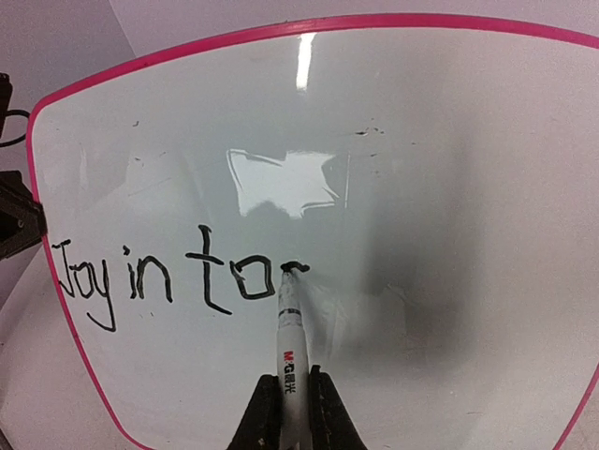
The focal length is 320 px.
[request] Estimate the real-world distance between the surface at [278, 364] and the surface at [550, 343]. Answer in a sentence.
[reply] From the surface at [278, 364] to the surface at [550, 343] it is 149 millimeters.
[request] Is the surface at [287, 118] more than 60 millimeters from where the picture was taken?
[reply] yes
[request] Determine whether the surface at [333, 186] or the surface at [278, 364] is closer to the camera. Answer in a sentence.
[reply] The nearer to the camera, of the surface at [333, 186] and the surface at [278, 364], is the surface at [278, 364].
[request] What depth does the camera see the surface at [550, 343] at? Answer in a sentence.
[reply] The surface at [550, 343] has a depth from the camera of 128 millimeters.
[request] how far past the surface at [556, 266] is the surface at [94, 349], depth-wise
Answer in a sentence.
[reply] Compared with the surface at [556, 266], the surface at [94, 349] is farther from the lens by 71 millimeters.
